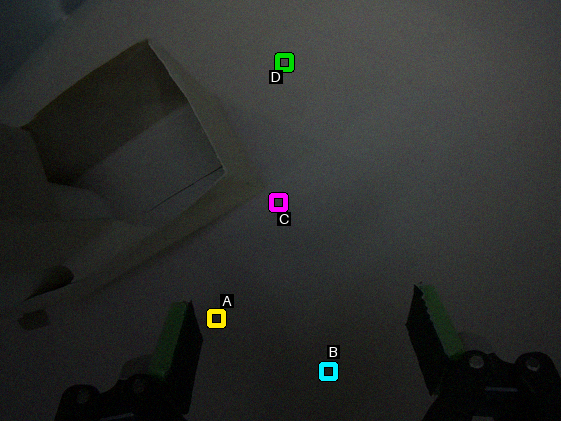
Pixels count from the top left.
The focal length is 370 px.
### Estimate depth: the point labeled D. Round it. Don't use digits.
Twenty-five centimetres.

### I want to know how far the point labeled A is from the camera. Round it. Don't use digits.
Twenty-four centimetres.

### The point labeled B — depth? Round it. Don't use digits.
Twenty-three centimetres.

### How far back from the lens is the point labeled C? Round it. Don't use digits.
Twenty-four centimetres.

